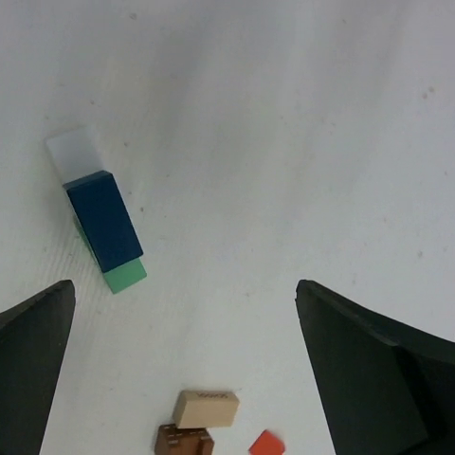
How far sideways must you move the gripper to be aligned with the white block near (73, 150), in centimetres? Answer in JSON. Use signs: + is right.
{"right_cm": -7.9}
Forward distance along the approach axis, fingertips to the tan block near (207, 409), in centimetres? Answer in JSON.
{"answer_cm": 1.1}
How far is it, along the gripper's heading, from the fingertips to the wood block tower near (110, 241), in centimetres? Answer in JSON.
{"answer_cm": 6.7}
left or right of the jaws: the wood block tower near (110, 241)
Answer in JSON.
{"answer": "left"}
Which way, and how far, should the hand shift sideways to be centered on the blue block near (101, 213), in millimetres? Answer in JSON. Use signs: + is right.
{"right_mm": -56}
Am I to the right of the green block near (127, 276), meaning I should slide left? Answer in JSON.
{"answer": true}
